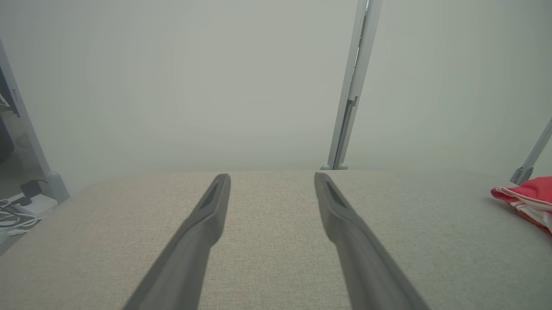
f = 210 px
distance from camera to the spot at pixel (449,236) (inches) ... 13
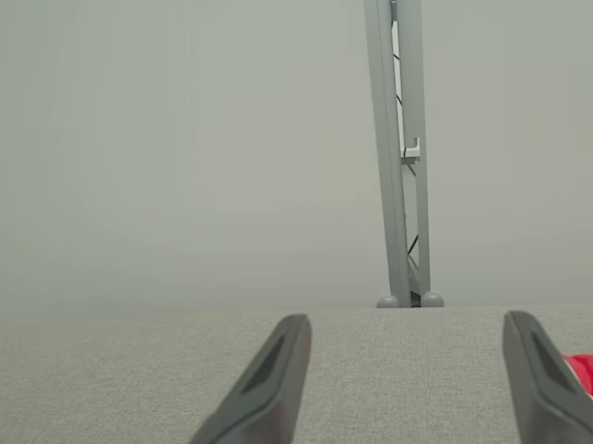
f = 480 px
distance from camera to the spot at pixel (535,87) (inches) ... 26
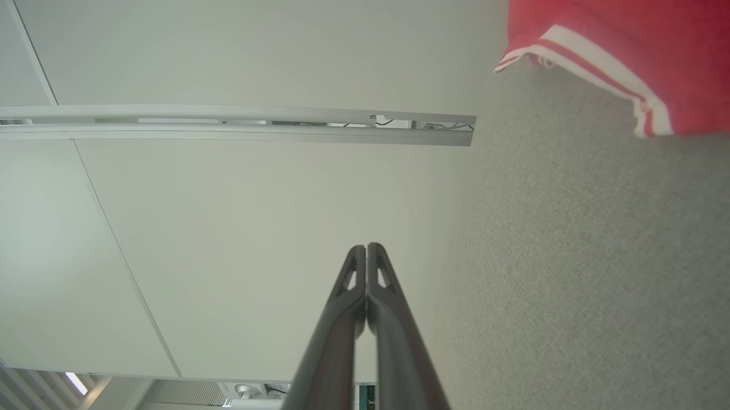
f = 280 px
distance from camera to the spot at pixel (641,295) (inches) ... 5
